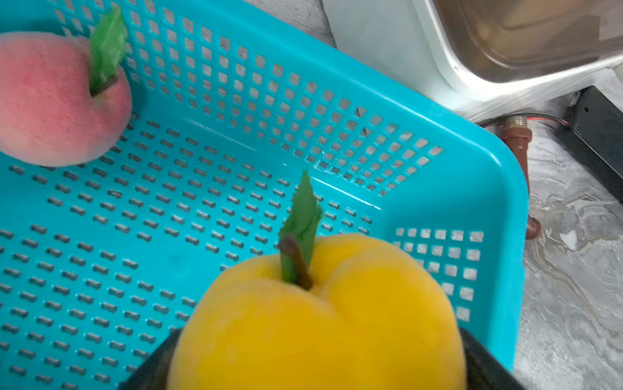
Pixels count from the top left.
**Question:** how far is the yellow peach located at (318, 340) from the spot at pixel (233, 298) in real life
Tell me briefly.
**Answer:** Best guess: 0.021 m.

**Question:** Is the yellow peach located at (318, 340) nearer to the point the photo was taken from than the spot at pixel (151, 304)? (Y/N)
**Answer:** Y

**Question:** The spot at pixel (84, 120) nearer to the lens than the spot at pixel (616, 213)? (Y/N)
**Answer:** Y

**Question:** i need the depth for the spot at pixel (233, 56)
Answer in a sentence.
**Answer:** It's roughly 0.174 m from the lens.

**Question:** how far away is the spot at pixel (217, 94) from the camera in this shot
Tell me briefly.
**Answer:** 0.207 m or so.

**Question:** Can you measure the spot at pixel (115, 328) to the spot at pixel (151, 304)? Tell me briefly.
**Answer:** Best guess: 0.023 m.

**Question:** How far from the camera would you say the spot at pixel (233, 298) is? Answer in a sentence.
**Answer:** It's roughly 0.072 m from the lens.

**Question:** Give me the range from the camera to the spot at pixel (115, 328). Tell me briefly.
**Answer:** Roughly 0.211 m.

